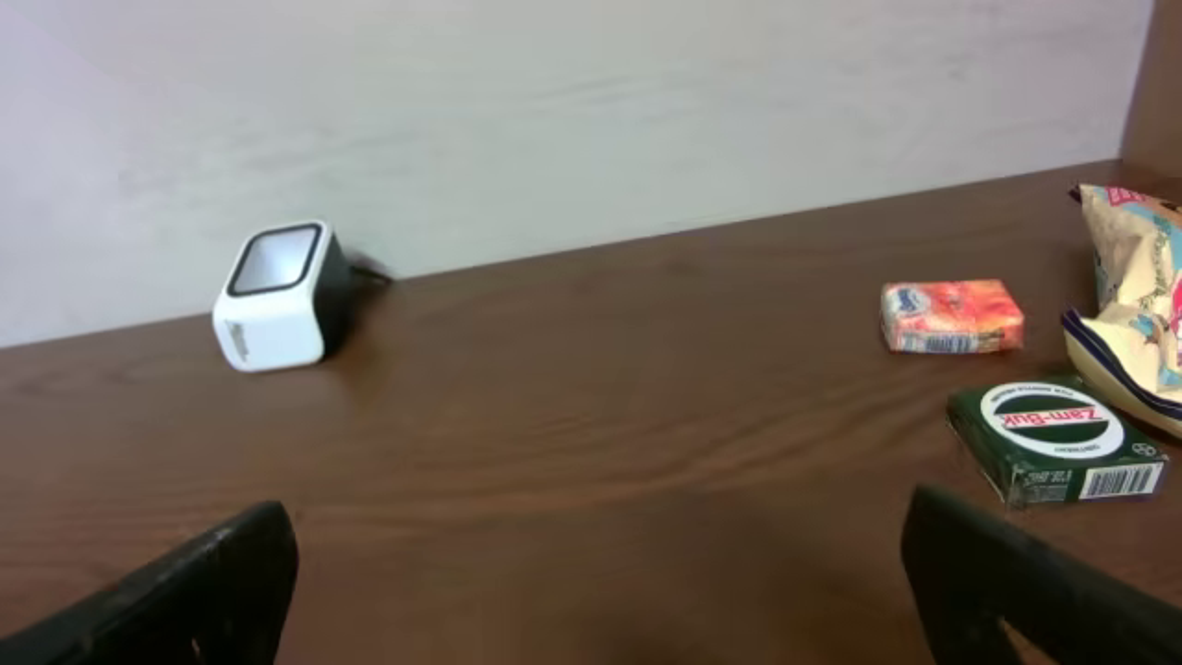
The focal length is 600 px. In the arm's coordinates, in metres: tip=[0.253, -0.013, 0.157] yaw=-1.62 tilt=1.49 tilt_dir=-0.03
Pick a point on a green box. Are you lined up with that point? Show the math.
Green box: pixel (1061, 453)
Spot straight below the gripper: below the image
Gap right in the image ≈ 0.200 m
Gap up in the image ≈ 0.152 m
Image right, in the arm's axes = (cos(yaw), sin(yaw)) = (cos(-1.62), sin(-1.62)) = (-0.049, -0.999)
Image up, in the arm's axes = (-sin(yaw), cos(yaw)) = (0.999, -0.049)
Move = gap right × image right + gap up × image up = 0.200 × (-0.049, -0.999) + 0.152 × (0.999, -0.049) = (0.142, -0.207) m
Target = tip + move = (0.253, -0.013) + (0.142, -0.207) = (0.395, -0.220) m
Distance to move = √(0.142² + (-0.207)²) = 0.251 m
Lined up (within 0.02 m)? 0.251 ≥ 0.02, so no
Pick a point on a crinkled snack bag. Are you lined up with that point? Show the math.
Crinkled snack bag: pixel (1121, 342)
Spot straight below the gripper: below the image
Gap right in the image ≈ 0.247 m
Gap up in the image ≈ 0.189 m
Image right, in the arm's axes = (cos(yaw), sin(yaw)) = (cos(-1.62), sin(-1.62)) = (-0.049, -0.999)
Image up, in the arm's axes = (-sin(yaw), cos(yaw)) = (0.999, -0.049)
Move = gap right × image right + gap up × image up = 0.247 × (-0.049, -0.999) + 0.189 × (0.999, -0.049) = (0.177, -0.256) m
Target = tip + move = (0.253, -0.013) + (0.177, -0.256) = (0.430, -0.269) m
Distance to move = √(0.177² + (-0.256)²) = 0.311 m
Lined up (within 0.02 m)? 0.311 ≥ 0.02, so no
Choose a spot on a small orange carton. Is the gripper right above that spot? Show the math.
Small orange carton: pixel (946, 316)
Spot straight below the gripper: below the image
Gap right in the image ≈ 0.210 m
Gap up in the image ≈ 0.278 m
Image right, in the arm's axes = (cos(yaw), sin(yaw)) = (cos(-1.62), sin(-1.62)) = (-0.049, -0.999)
Image up, in the arm's axes = (-sin(yaw), cos(yaw)) = (0.999, -0.049)
Move = gap right × image right + gap up × image up = 0.210 × (-0.049, -0.999) + 0.278 × (0.999, -0.049) = (0.267, -0.223) m
Target = tip + move = (0.253, -0.013) + (0.267, -0.223) = (0.520, -0.236) m
Distance to move = √(0.267² + (-0.223)²) = 0.348 m
Lined up (within 0.02 m)? 0.348 ≥ 0.02, so no
